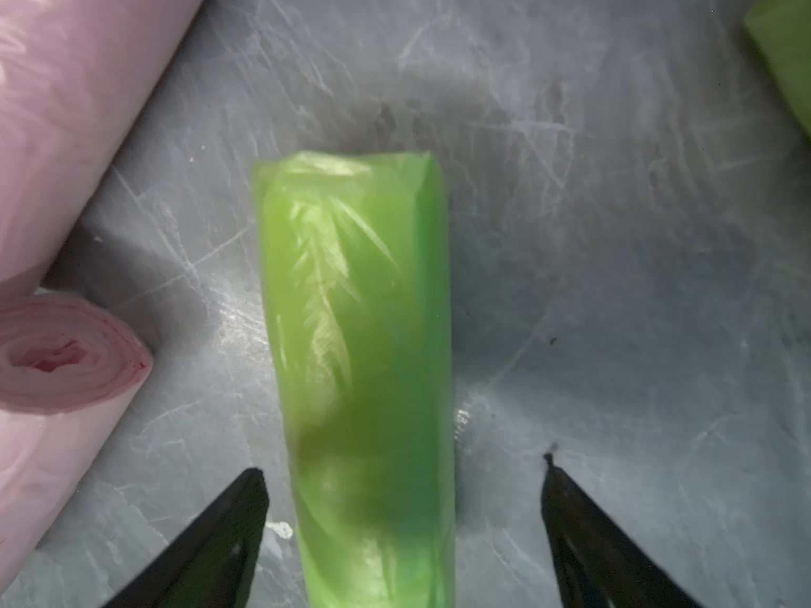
How far is the lime green roll at <350, 216> in front of your fingers, counting only the gripper's forward direction? Answer in inches.
about 0.4 inches

Is 3 inches more than the distance from the fingertips to the pink roll at <32, 371>?
nope

How far to the left or right of where the gripper is pointing is the lime green roll at <350, 216>? Answer in inches.
0.4 inches left

In the image seen by the wrist camera, must the arm shift upward or downward to aim at the lime green roll at <350, 216>?
up

